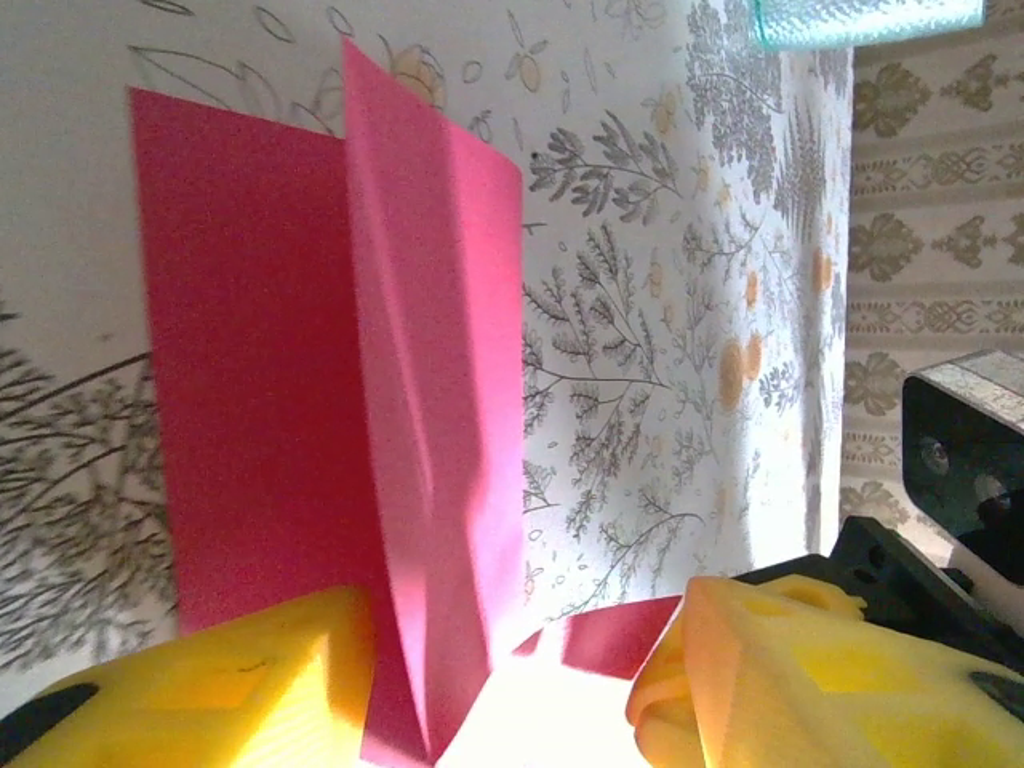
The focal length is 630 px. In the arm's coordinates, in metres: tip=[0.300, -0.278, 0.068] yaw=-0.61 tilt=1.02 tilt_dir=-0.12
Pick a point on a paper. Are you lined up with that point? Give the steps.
Paper: pixel (332, 280)
Spot straight below the gripper: (317, 555)
Error right in the image ≈ 0.004 m
Error up in the image ≈ 0.054 m
Image right, in the arm's axes = (cos(yaw), sin(yaw)) = (cos(-0.61), sin(-0.61)) = (0.820, -0.573)
Image up, in the arm's axes = (-sin(yaw), cos(yaw)) = (0.573, 0.820)
Move = error right · image right + error up · image up = 0.004 · (0.820, -0.573) + 0.054 · (0.573, 0.820) = (0.034, 0.042) m
Goal = tip + move = (0.300, -0.278) + (0.034, 0.042) = (0.334, -0.236) m
Distance to move = √(0.034² + 0.042²) = 0.054 m
Lined up (within 0.02 m)? 0.054 ≥ 0.02, so no
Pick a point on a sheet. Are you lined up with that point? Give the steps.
Sheet: pixel (680, 152)
Spot straight below the gripper: (317, 555)
Error right in the image ≈ 0.178 m
Error up in the image ≈ 0.122 m
Image right, in the arm's axes = (cos(yaw), sin(yaw)) = (cos(-0.61), sin(-0.61)) = (0.820, -0.573)
Image up, in the arm's axes = (-sin(yaw), cos(yaw)) = (0.573, 0.820)
Move = error right · image right + error up · image up = 0.178 · (0.820, -0.573) + 0.122 · (0.573, 0.820) = (0.216, -0.002) m
Goal = tip + move = (0.300, -0.278) + (0.216, -0.002) = (0.516, -0.280) m
Distance to move = √(0.216² + (-0.002)²) = 0.216 m
Lined up (within 0.02 m)? 0.216 ≥ 0.02, so no
